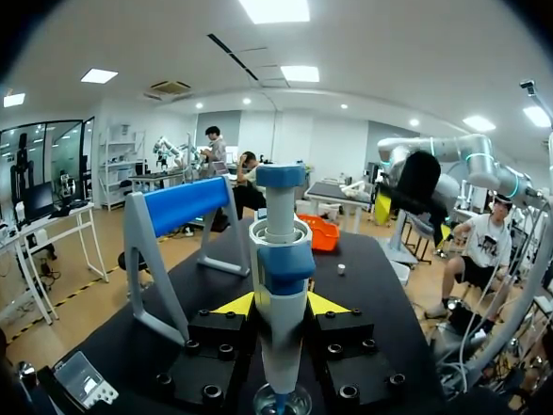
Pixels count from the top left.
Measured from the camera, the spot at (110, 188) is three hundred twenty centimetres away.
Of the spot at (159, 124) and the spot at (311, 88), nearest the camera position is the spot at (311, 88).
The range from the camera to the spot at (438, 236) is twenty centimetres.
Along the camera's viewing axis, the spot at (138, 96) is three hundred thirty-three centimetres out.
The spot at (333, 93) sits three hundred forty-one centimetres from the camera.
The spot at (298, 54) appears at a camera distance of two hundred seventeen centimetres.
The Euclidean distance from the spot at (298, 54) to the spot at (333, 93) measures one hundred fifty centimetres.
